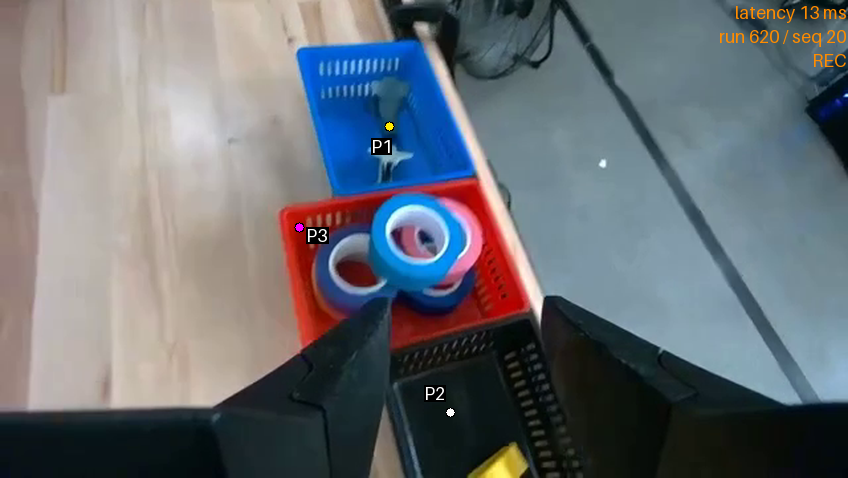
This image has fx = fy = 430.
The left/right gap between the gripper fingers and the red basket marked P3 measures 10.5 centimetres left.
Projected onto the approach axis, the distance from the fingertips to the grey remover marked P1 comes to 31.2 centimetres.
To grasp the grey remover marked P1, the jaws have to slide left.
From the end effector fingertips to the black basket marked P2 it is 22.0 centimetres.
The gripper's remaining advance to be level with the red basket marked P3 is 18.9 centimetres.
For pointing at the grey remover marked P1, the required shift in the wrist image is up.
